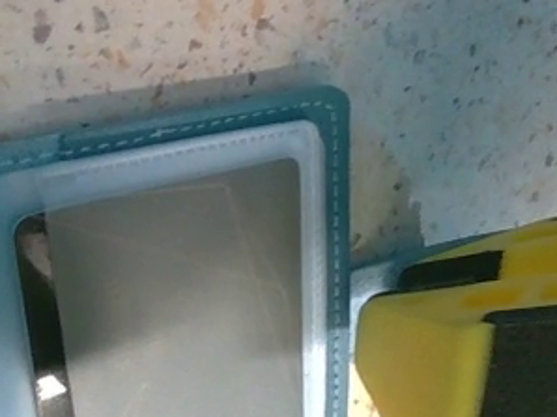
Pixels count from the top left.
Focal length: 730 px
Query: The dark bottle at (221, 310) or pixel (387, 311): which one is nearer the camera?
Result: I can't find the dark bottle in this picture.
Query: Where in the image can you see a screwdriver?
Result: This photo doesn't show any screwdriver.
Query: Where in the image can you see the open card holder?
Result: (331, 318)
